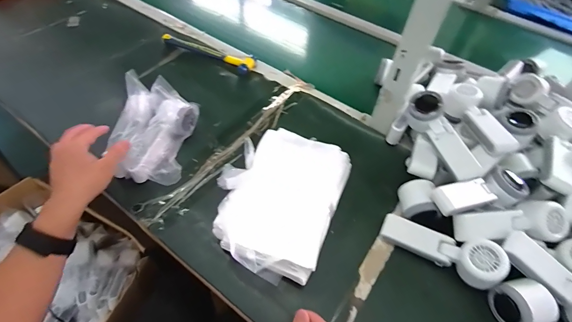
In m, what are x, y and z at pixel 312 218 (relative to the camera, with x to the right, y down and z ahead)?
(0.039, 0.086, 0.458)

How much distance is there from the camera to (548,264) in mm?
415

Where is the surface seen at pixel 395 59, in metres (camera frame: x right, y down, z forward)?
(0.174, -0.161, 0.487)

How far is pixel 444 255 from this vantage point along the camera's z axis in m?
0.445

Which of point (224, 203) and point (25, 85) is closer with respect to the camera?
point (224, 203)

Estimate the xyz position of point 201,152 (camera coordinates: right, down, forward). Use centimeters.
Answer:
(-15.7, -1.6, 57.3)

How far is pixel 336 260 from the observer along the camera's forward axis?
18.29 inches

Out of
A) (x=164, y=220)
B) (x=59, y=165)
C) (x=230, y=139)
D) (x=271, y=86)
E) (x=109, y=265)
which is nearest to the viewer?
(x=59, y=165)

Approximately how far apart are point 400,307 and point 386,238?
0.662 feet

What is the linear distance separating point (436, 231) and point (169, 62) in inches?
25.64

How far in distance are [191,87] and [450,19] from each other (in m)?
0.915

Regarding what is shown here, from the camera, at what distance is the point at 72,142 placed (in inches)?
17.31

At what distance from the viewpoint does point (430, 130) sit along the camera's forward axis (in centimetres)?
52.4

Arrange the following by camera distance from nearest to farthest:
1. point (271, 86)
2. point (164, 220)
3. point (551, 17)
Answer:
1. point (164, 220)
2. point (271, 86)
3. point (551, 17)

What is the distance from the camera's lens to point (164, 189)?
52.1 cm

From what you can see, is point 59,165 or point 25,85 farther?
point 25,85

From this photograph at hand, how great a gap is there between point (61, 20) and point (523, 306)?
1.114 meters

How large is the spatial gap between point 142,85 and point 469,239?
0.591 m

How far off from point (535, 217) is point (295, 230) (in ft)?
1.153

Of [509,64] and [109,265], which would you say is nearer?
[509,64]

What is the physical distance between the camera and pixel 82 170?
42.4 centimetres

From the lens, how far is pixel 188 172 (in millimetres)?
544

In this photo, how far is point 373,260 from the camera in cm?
46.5
